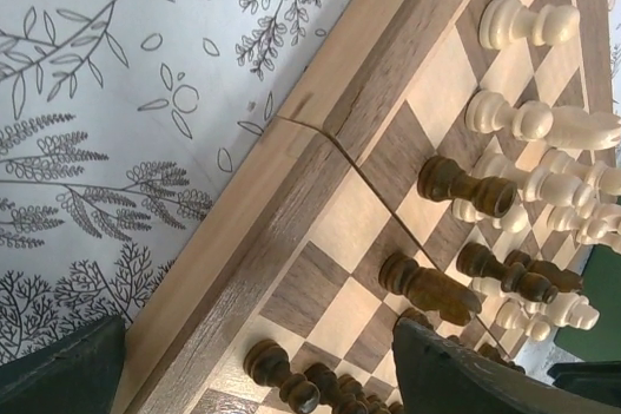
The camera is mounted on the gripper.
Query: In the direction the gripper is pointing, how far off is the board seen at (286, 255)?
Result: about 1.7 centimetres
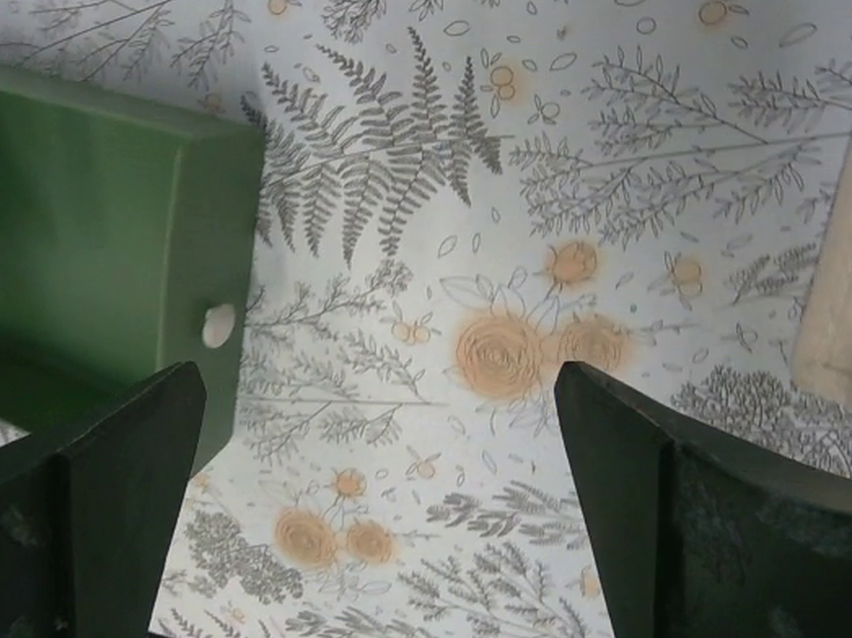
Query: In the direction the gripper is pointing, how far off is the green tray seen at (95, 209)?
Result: about 18.3 centimetres
